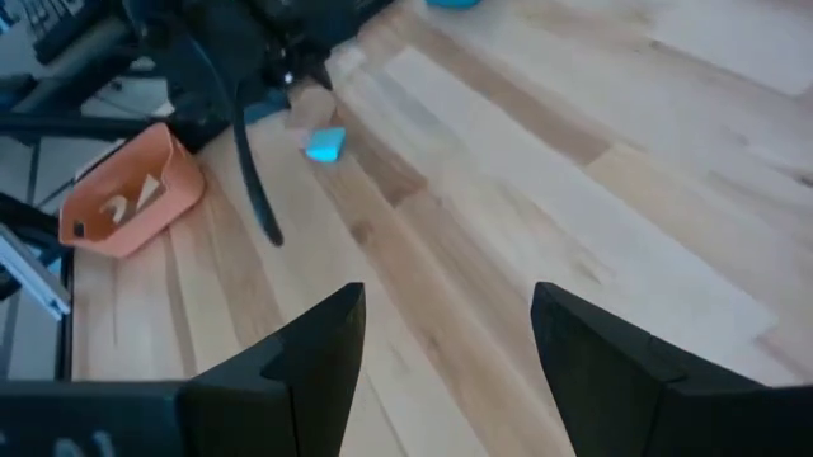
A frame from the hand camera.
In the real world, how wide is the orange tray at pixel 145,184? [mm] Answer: 154 mm.
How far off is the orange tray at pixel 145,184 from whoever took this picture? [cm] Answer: 48.6 cm.
